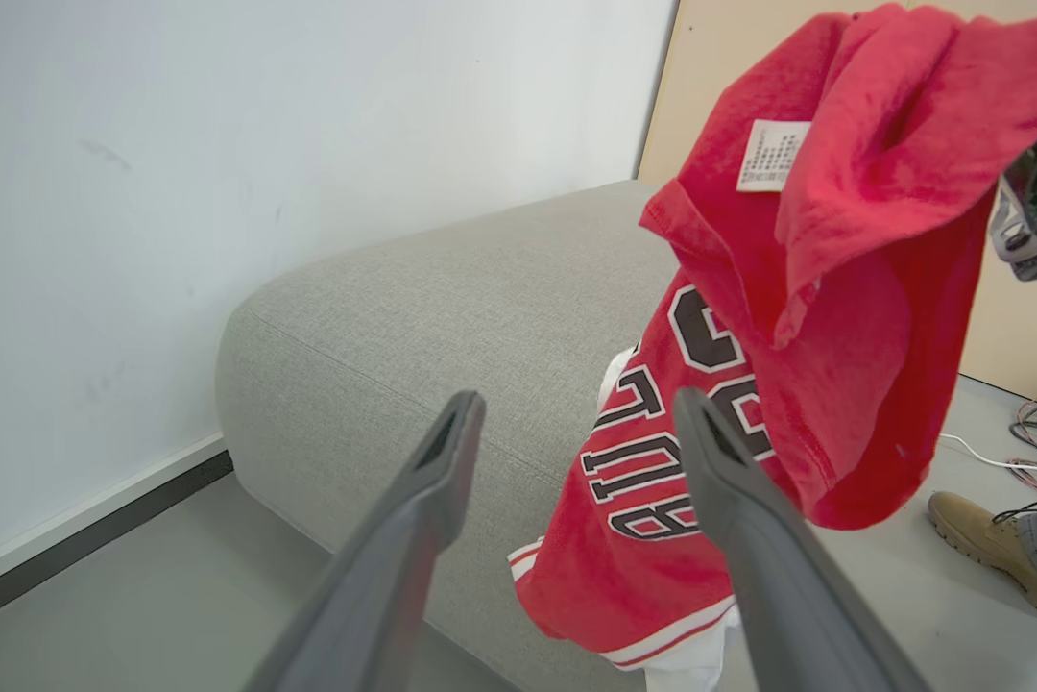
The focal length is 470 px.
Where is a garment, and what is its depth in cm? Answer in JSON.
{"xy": [850, 318], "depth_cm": 17.5}
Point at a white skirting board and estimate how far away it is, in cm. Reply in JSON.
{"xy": [167, 472], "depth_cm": 58.8}
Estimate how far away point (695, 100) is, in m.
1.25
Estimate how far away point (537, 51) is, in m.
0.92
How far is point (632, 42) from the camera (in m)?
1.25
